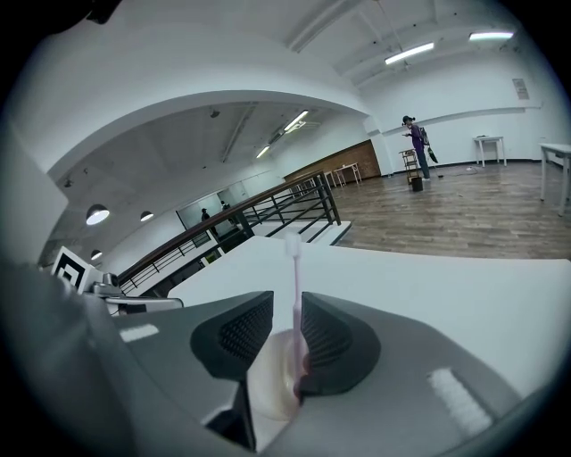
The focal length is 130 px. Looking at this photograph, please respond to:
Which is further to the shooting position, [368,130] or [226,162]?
[226,162]

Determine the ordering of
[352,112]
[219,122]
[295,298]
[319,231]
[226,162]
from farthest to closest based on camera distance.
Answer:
[226,162] > [219,122] > [352,112] > [319,231] > [295,298]

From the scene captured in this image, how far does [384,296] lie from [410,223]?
73.54 inches

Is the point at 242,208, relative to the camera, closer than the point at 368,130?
Yes

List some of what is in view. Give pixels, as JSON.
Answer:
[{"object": "cup", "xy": [267, 384]}, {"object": "toothbrush", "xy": [297, 316]}]

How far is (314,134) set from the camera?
500.7 cm

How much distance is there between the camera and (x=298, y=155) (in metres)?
6.158

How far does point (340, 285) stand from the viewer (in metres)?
0.253

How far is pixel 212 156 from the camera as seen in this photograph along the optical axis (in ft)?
17.257

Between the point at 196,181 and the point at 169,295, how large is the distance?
6.655 meters

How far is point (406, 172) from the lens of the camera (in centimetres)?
333.8

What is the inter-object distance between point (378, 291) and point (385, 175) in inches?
201.27

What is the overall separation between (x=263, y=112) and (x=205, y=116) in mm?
1749

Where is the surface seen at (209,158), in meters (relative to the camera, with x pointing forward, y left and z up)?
(5.222, 3.546, 3.067)

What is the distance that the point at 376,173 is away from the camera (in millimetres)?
4158

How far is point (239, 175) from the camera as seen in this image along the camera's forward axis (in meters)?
6.257

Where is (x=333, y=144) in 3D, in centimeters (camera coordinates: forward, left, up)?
(471.1, -181.1, 325.3)

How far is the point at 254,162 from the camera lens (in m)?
6.394
